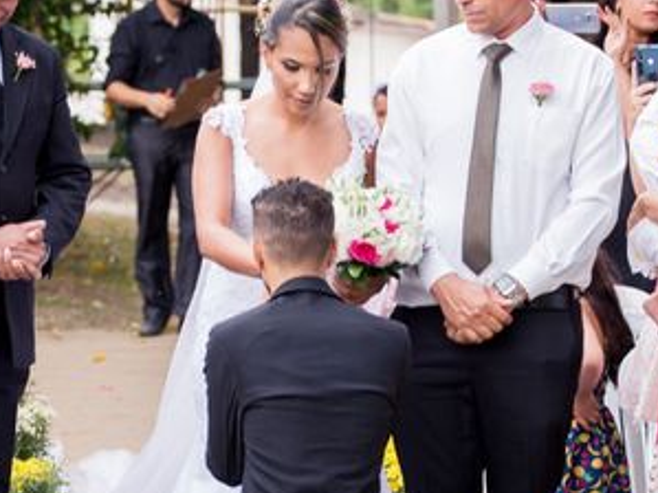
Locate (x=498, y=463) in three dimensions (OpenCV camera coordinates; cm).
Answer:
(42, 54, 554)

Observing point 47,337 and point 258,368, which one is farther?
point 47,337

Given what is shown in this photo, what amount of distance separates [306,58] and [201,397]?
1088 mm

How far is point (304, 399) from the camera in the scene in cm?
490

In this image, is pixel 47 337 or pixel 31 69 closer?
pixel 31 69

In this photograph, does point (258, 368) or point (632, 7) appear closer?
point (258, 368)

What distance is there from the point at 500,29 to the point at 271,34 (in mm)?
710

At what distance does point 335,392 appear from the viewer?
193 inches

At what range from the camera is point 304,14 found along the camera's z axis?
5.87 m

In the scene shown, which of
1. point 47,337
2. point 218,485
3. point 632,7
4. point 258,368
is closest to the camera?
point 258,368

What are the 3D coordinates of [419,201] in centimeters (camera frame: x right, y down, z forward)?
(22, -11, 549)

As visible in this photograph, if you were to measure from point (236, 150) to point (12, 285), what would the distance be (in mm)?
755

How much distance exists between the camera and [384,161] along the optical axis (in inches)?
224

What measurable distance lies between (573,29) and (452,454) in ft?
7.21

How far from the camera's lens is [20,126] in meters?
5.94

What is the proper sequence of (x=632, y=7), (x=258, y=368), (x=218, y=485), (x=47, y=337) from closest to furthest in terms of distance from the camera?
(x=258, y=368), (x=218, y=485), (x=632, y=7), (x=47, y=337)

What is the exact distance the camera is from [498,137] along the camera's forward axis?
5510 mm

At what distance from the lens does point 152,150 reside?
1404 cm

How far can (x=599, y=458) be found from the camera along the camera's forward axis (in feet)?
20.7

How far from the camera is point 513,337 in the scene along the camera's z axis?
546cm

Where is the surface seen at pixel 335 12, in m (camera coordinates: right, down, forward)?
(0.02, -0.62, 5.94)

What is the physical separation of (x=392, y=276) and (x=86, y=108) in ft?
66.1

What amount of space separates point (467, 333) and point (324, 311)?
0.55 metres
